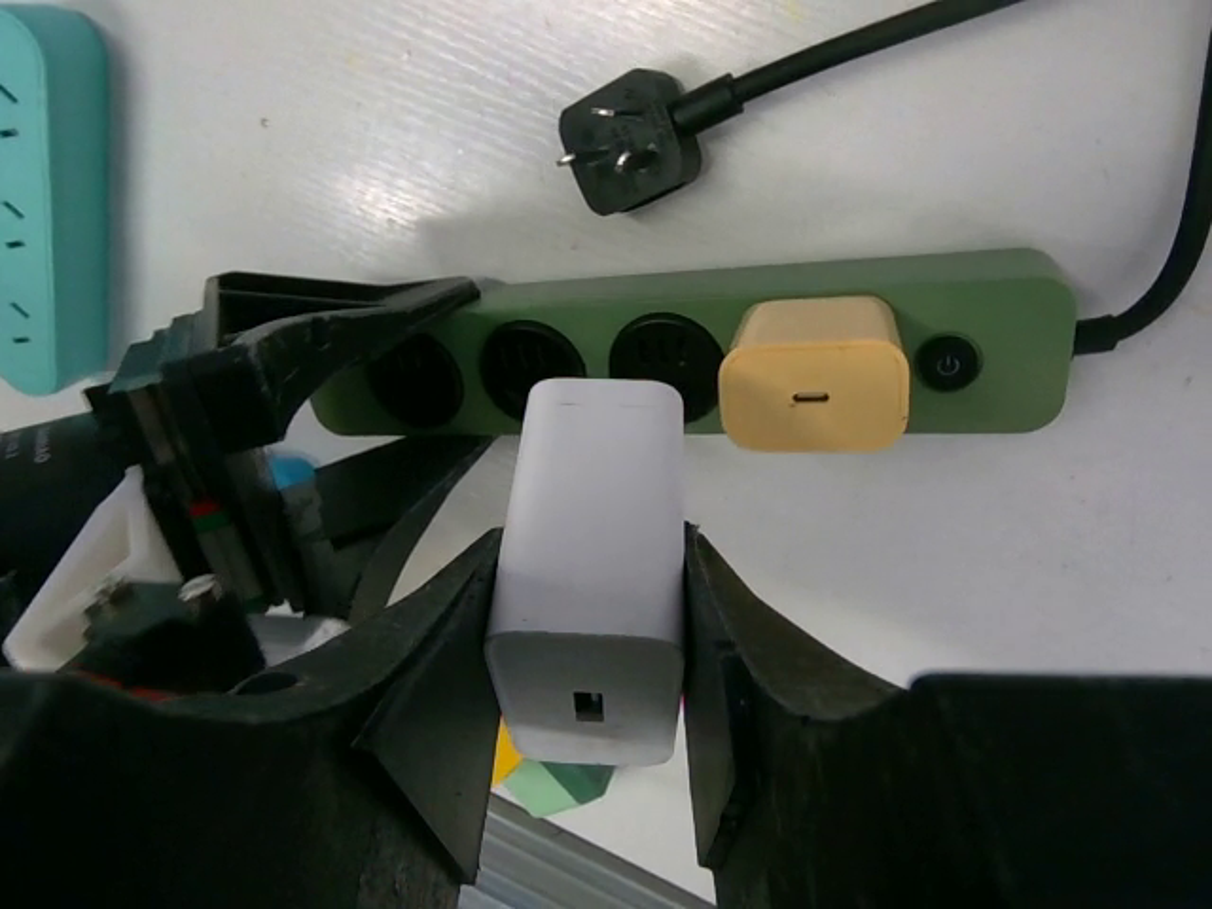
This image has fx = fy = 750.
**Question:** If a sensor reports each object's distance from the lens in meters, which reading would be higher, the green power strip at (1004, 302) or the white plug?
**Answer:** The green power strip

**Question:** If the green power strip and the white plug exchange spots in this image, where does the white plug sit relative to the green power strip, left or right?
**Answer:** Right

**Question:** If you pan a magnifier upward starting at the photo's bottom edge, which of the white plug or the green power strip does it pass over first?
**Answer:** The white plug

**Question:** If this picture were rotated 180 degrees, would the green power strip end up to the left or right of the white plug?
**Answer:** Left

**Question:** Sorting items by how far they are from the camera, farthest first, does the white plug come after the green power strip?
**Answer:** Yes

